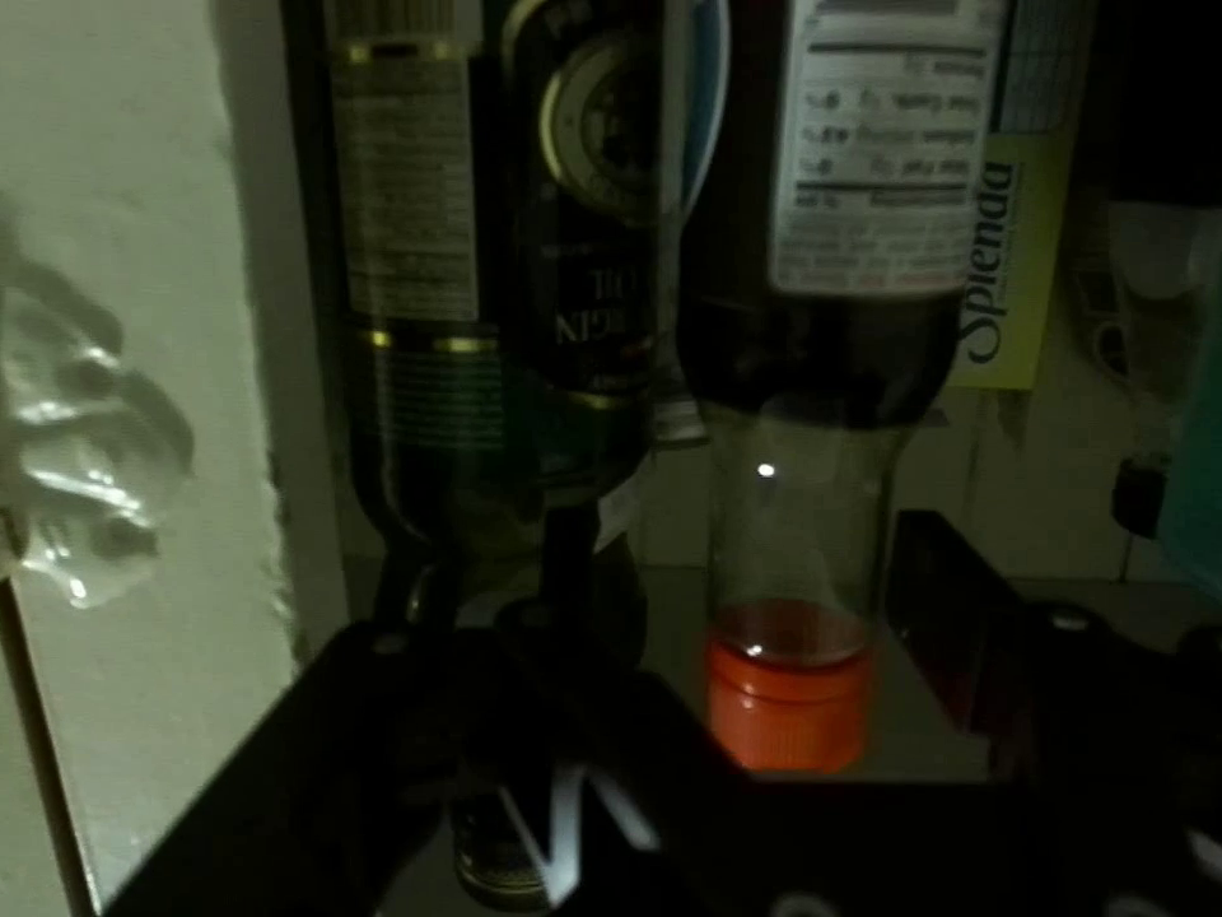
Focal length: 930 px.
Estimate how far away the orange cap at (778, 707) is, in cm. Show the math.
Real size ≈ 3.0 cm
Edge pixels: (709, 702), (867, 715)
Size in the image = √((867 - 709)² + (715 - 702)²) = 159 px
Depth = focal length · real size / size in the image = 930 · 3.0 / 159 = 17.5 cm
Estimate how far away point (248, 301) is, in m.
0.12
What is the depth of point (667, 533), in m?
0.50
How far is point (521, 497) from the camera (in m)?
0.18
